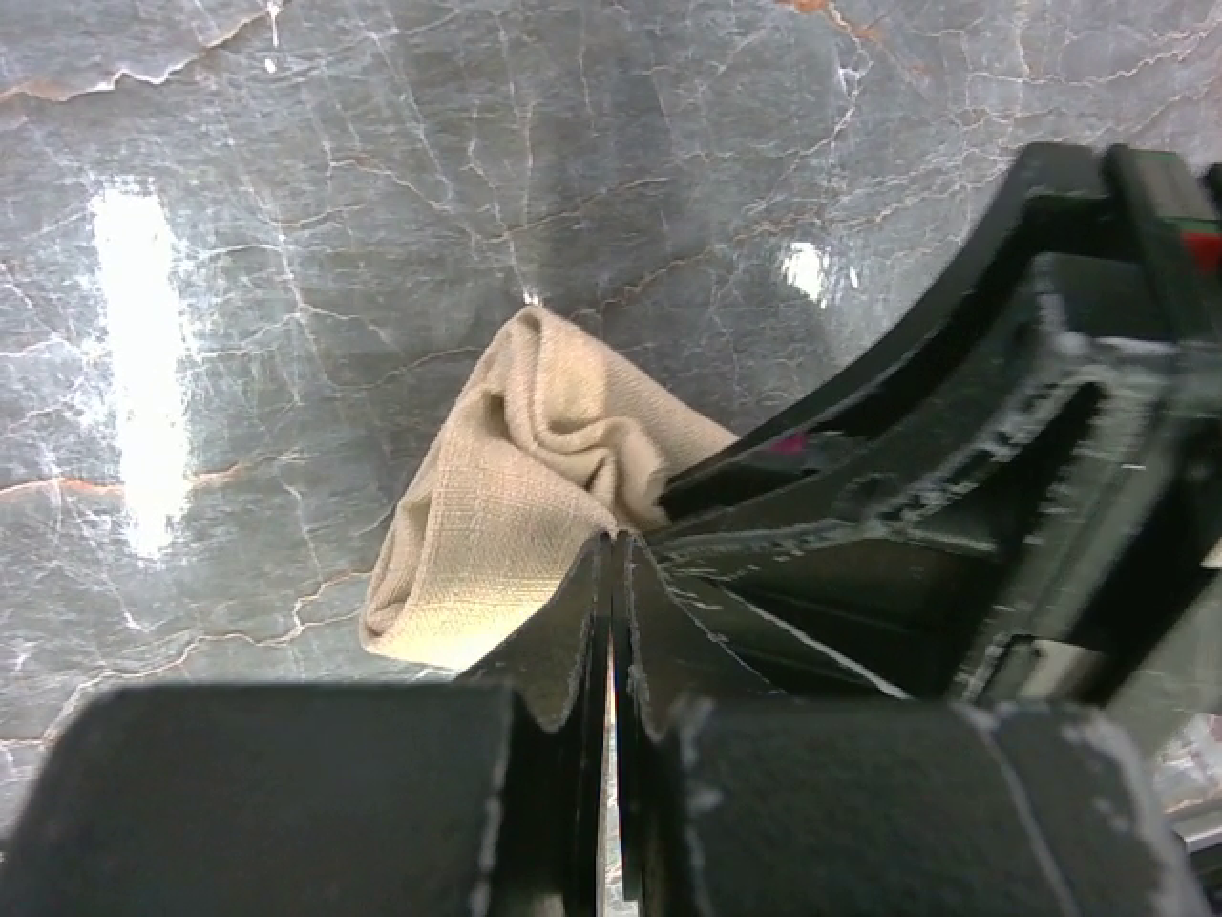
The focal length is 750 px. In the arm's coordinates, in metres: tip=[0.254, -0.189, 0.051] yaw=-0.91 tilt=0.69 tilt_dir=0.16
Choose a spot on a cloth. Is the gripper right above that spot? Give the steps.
Cloth: pixel (558, 447)
Spot straight below the gripper: (552, 491)
Gap right in the image: about -0.007 m
Gap up in the image: about 0.020 m
Image right, in the arm's axes = (cos(yaw), sin(yaw)) = (cos(-0.91), sin(-0.91)) = (0.614, -0.790)
Image up, in the arm's axes = (-sin(yaw), cos(yaw)) = (0.790, 0.614)
Move = gap right * image right + gap up * image up = -0.007 * (0.614, -0.790) + 0.020 * (0.790, 0.614) = (0.012, 0.018) m
Target = tip + move = (0.254, -0.189) + (0.012, 0.018) = (0.266, -0.171) m
Distance to move = sqrt(0.012^2 + 0.018^2) = 0.022 m
Lined up (within 0.02 m)? 0.022 >= 0.02, so no
